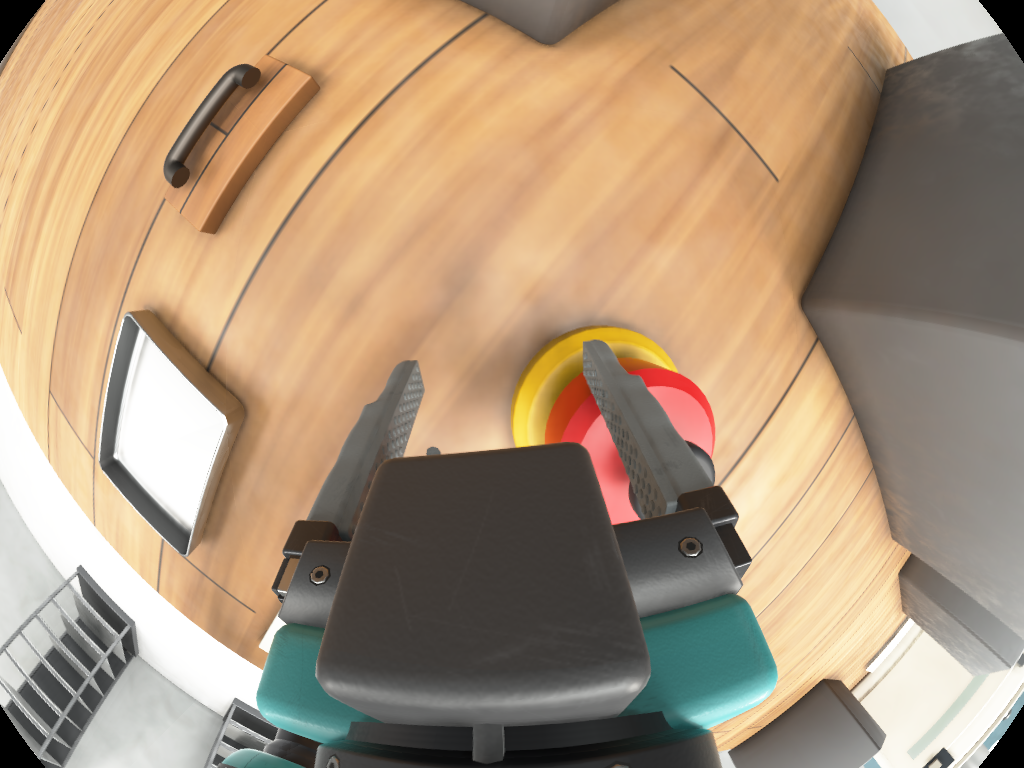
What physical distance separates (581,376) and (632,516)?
78 mm

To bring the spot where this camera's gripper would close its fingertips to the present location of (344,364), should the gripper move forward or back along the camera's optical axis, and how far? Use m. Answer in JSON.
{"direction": "forward", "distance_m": 0.051}

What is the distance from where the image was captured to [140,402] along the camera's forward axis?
201 millimetres

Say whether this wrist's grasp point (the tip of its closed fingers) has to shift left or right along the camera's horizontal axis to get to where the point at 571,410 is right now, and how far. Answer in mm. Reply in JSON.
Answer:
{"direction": "right", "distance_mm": 33}

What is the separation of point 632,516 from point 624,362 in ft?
0.260

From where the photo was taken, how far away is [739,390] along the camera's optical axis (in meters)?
0.253

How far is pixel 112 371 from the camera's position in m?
0.170

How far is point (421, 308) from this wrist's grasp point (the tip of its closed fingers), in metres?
0.080

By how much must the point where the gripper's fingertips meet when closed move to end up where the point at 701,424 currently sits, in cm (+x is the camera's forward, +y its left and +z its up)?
(-0.5, -9.9, -2.8)

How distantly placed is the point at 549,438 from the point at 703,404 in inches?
3.19

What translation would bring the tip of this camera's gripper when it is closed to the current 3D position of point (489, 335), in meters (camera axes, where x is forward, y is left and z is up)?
(0.056, 0.009, 0.022)

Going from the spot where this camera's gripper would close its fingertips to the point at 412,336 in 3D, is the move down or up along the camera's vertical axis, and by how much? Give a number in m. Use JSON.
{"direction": "up", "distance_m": 0.021}

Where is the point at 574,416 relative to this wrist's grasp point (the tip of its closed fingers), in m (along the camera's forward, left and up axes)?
(-0.006, -0.033, -0.023)

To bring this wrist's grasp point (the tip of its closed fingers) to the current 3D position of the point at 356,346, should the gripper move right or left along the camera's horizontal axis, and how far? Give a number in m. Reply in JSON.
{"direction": "left", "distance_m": 0.094}

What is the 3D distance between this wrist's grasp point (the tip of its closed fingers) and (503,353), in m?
0.061

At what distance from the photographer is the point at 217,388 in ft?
0.661

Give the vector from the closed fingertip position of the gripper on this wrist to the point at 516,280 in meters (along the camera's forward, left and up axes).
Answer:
(0.050, -0.008, 0.056)

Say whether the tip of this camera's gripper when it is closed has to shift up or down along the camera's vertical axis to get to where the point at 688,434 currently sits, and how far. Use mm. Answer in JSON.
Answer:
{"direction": "down", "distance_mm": 33}

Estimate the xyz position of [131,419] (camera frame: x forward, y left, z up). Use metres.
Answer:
(0.202, 0.350, -0.033)

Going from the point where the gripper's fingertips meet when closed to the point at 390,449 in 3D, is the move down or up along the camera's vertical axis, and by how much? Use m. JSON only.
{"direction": "down", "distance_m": 0.030}
